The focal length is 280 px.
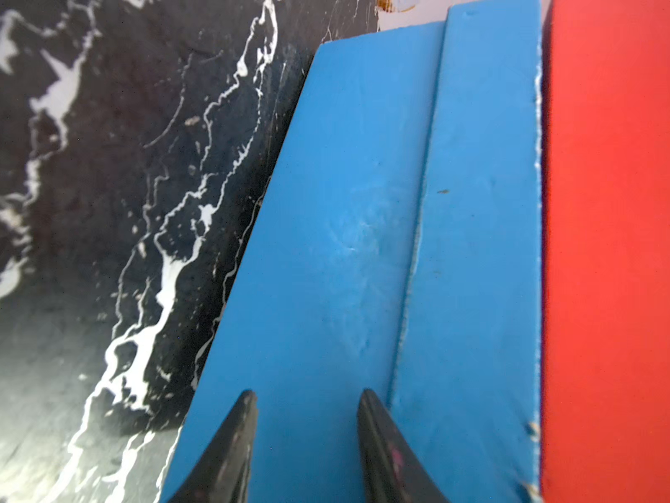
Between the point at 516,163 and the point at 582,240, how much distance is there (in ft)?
0.108

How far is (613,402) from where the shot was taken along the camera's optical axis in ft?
0.289

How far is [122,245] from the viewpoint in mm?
97

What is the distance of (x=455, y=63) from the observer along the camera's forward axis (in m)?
0.143

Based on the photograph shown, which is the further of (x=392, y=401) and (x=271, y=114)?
(x=271, y=114)

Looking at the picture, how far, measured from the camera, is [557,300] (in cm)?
9.9

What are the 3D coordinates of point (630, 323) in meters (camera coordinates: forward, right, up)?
(0.093, 0.088, -0.020)

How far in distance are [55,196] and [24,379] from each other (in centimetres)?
5.4

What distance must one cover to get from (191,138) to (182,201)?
0.084 ft

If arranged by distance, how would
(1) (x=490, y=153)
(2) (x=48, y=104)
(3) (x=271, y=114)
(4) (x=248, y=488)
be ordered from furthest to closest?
(3) (x=271, y=114) > (1) (x=490, y=153) > (4) (x=248, y=488) > (2) (x=48, y=104)

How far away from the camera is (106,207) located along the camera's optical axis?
90mm

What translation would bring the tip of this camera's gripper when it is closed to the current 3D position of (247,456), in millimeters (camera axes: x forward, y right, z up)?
(-16, -17, -7)

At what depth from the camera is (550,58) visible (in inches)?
4.90

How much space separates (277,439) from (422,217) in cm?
9.5

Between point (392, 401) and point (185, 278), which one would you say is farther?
point (185, 278)

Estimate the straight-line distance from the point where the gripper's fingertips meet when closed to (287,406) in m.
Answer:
0.011

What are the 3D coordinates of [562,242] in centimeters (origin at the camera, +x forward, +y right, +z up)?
(10.3, 7.7, 0.3)

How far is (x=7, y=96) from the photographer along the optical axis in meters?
0.064

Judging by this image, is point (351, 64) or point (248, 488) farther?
point (351, 64)

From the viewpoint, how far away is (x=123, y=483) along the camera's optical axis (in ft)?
0.383

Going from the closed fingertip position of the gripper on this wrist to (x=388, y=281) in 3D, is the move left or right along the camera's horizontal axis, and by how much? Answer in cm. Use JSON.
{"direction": "right", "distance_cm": 2.9}

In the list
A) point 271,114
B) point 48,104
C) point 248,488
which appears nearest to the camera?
point 48,104

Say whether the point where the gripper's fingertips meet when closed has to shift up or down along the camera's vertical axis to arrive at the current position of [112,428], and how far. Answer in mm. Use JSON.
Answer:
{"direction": "down", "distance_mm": 19}

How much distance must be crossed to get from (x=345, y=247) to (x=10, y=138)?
0.363 ft

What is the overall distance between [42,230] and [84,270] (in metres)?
0.017

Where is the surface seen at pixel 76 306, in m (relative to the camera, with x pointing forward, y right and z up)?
(0.088, -0.088, -0.017)

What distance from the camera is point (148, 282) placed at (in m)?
0.110
